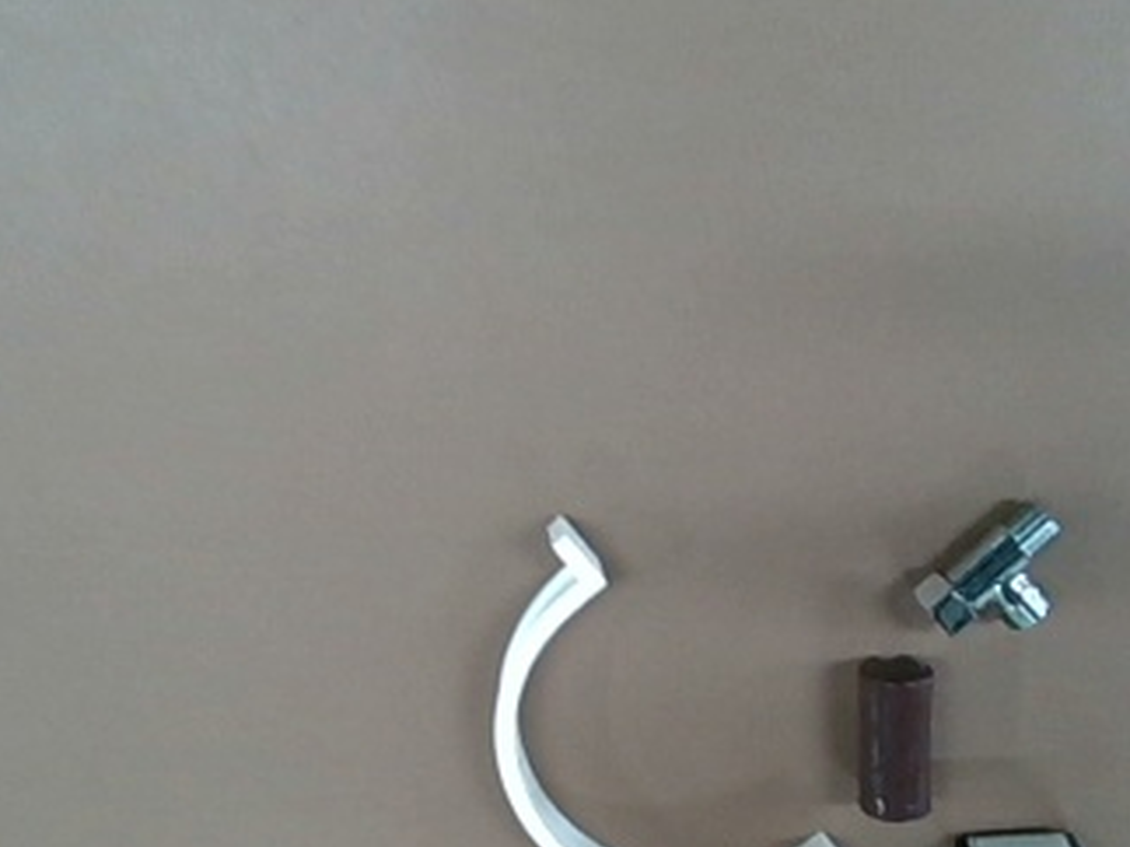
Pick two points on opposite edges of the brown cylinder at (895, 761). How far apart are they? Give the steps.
Physical span ≈ 6.6 cm
Edge pixels: (895, 659), (895, 820)
Span in pixels = 820 - 659 = 161 px
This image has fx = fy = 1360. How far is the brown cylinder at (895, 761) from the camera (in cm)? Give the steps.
Distance from the camera = focal length * physical span / span in pixels = 1360 * 6.6 / 161 = 55.8 cm
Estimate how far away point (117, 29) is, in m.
0.480
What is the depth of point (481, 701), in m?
0.555
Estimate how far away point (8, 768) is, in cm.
56.4
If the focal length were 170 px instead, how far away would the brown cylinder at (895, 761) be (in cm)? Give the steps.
Distance from the camera = focal length * physical span / span in pixels = 170 * 6.6 / 161 = 7.0 cm
